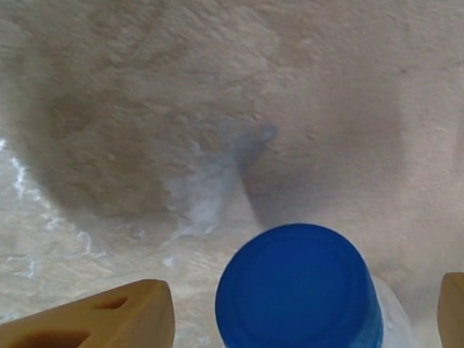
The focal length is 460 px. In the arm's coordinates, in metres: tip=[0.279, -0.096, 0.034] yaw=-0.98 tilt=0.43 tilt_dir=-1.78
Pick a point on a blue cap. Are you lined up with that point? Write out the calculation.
Blue cap: at (301, 309)
Spot straight below the gripper: (301, 295)
Offset right in the image ≈ -0.002 m
Offset up in the image ≈ 0.012 m (measured parallel to the ground, though from here the point appears below the landing spot)
Image right, in the arm's axes = (cos(yaw), sin(yaw)) = (cos(-0.98), sin(-0.98)) = (0.557, -0.830)
Image up, in the arm's axes = (-sin(yaw), cos(yaw)) = (0.830, 0.557)
Move = offset right * image right + offset up * image up = -0.002 * (0.557, -0.830) + 0.012 * (0.830, 0.557) = (0.009, 0.008) m
New position = tip + move = (0.279, -0.096) + (0.009, 0.008) = (0.288, -0.088) m
Distance to move = sqrt(0.009^2 + 0.008^2) = 0.012 m
Lined up (within 0.02 m)? 0.012 < 0.02, so yes
